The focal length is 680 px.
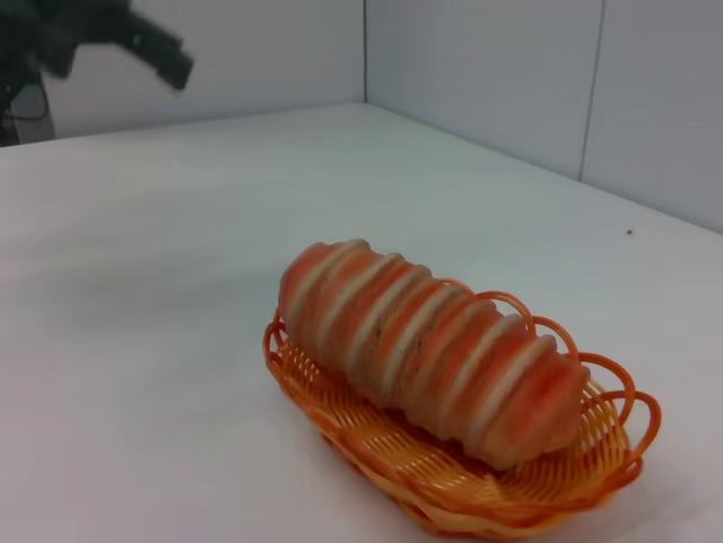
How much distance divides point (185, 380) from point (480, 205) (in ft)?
1.080

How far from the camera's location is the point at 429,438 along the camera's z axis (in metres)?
0.309

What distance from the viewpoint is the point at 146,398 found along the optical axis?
35.4 cm

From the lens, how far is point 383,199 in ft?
2.046

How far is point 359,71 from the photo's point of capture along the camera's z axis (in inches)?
39.10

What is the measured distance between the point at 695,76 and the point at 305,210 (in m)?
0.329

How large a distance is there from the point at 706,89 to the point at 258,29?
580 millimetres

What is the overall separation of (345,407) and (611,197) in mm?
398

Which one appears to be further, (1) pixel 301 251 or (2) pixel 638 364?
(1) pixel 301 251

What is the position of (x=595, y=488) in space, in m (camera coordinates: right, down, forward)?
(0.087, 0.082, 0.264)

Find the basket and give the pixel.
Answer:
(373,440)

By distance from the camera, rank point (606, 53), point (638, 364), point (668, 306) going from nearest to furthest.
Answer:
point (638, 364), point (668, 306), point (606, 53)

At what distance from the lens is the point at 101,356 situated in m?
0.390

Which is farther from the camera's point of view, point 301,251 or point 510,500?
point 301,251

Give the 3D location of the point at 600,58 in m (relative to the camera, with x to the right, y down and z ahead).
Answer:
(0.204, -0.189, 0.609)

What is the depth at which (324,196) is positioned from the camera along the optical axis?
0.633m

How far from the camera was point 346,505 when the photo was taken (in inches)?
11.15

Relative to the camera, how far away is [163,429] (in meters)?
0.330
